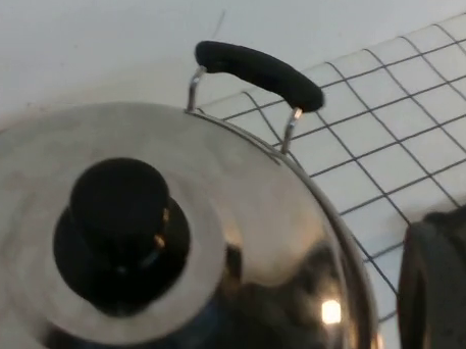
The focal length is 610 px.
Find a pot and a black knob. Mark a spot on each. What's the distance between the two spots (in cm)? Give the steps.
Pot: at (110, 226), depth ≈ 24.7 cm
Black knob: at (119, 198), depth ≈ 25.8 cm
Offset in the image plane ≈ 1.0 cm
Depth offset = 25.8 - 24.7 = 1.1 cm
Distance = √(offset in the image plane² + depth offset²) = √(1.0² + 1.1²) = 1.5 cm
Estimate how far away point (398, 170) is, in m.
0.558
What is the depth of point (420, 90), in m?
0.637
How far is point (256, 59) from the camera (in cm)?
39.1
